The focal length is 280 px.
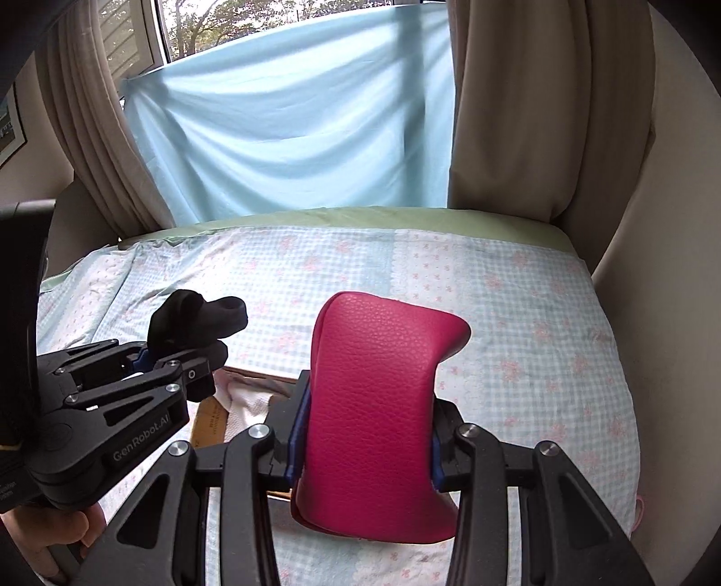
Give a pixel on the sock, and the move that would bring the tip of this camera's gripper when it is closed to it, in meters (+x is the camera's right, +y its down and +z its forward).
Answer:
[194,316], offset (-0.096, -0.032, 0.009)

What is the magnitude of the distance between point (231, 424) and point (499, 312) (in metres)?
0.560

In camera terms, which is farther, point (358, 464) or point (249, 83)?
point (249, 83)

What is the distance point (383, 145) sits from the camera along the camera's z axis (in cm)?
81.3

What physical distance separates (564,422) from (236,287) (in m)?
0.779

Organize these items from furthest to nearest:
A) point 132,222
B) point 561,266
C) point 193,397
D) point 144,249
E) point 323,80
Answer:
1. point 132,222
2. point 144,249
3. point 323,80
4. point 561,266
5. point 193,397

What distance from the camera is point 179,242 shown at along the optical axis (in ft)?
2.669

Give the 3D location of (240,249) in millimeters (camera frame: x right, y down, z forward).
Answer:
(-343, -171, 731)

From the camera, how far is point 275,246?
714 mm

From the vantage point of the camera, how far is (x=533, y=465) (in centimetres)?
6.2

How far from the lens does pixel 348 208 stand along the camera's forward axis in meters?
0.785

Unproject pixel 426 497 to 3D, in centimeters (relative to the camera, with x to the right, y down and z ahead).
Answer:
(2.3, 6.6, 7.8)

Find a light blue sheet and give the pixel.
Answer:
[293,126]

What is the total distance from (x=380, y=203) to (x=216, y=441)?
941 millimetres

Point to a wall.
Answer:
(667, 271)

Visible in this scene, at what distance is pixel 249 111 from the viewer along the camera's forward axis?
72.2cm

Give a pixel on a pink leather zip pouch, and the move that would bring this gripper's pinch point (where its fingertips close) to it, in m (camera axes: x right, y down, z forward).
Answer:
(383, 406), offset (0.007, -0.004, -0.040)

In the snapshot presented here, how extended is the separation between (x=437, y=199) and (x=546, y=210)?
40.9 cm

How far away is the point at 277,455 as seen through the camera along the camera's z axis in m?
0.071

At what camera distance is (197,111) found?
27.57 inches

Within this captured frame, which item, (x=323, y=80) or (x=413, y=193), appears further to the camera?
(x=413, y=193)
